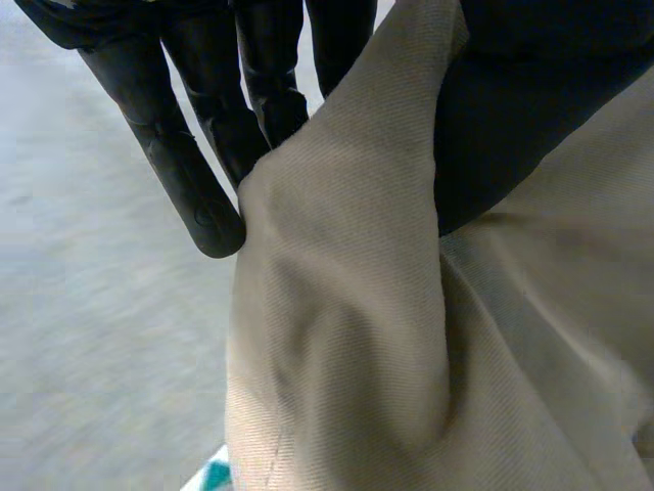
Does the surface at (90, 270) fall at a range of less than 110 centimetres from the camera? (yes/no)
Yes
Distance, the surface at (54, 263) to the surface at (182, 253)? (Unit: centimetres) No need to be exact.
18 centimetres
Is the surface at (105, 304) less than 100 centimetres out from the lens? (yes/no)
Yes
